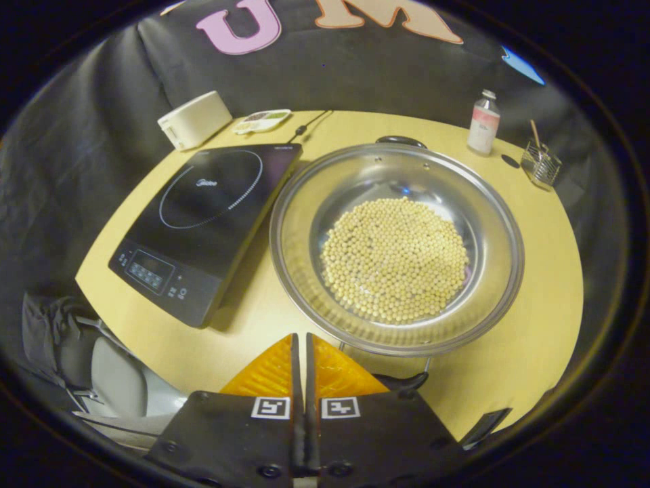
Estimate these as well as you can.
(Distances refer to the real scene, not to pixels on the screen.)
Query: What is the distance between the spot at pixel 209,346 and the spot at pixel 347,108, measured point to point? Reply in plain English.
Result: About 27.7 inches, straight-line.
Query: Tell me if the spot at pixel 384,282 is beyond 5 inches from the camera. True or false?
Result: True.
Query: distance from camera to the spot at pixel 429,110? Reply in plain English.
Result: 17.6 inches.
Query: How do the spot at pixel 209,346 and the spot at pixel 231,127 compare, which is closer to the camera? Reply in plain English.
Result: Should be the spot at pixel 209,346.
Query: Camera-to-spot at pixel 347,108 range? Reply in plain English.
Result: I'd say 20.7 inches.
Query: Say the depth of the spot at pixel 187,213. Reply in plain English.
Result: 10.1 inches or so.
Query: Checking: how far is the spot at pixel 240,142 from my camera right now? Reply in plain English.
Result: That's 18.7 inches.
